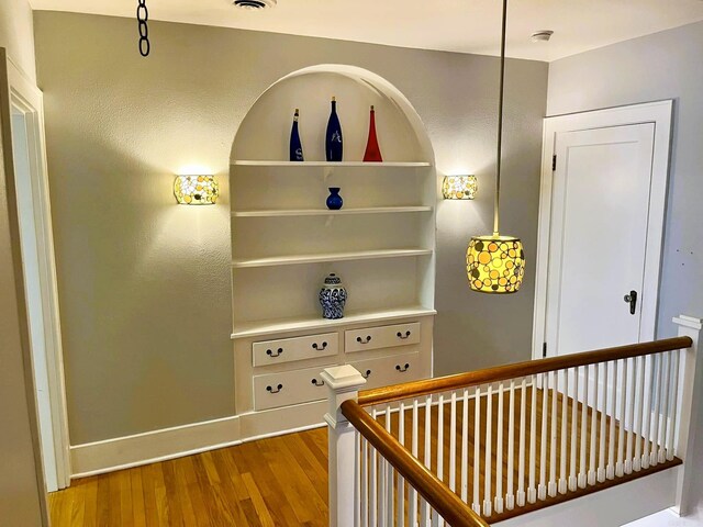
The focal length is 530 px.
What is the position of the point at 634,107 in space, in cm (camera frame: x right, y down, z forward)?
(180, -99, 336)

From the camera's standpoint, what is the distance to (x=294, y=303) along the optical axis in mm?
3670

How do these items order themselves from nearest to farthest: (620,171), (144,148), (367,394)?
(367,394), (144,148), (620,171)

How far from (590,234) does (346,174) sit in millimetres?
1779

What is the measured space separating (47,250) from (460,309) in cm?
269

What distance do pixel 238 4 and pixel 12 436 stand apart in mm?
2115

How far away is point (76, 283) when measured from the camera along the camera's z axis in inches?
113

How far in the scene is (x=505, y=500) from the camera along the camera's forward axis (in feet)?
8.16

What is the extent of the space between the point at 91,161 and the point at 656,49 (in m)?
3.35

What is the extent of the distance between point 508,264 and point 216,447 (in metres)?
2.24

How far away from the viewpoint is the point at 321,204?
12.0ft

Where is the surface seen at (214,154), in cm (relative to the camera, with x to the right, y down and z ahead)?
(-79, -63, 307)

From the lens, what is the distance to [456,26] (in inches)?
120

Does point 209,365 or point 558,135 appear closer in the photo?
point 209,365

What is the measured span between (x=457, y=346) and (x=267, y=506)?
1.85 m

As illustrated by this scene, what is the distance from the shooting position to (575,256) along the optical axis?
388cm

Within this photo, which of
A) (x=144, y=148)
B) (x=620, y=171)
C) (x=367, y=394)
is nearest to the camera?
(x=367, y=394)

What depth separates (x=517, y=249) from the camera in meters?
2.00

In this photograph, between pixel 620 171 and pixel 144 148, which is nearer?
pixel 144 148

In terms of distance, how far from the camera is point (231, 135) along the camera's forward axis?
10.2 feet

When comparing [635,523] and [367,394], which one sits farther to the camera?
[635,523]

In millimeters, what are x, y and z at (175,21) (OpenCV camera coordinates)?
(-956, -1314, 2873)

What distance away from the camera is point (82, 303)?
2.89 meters
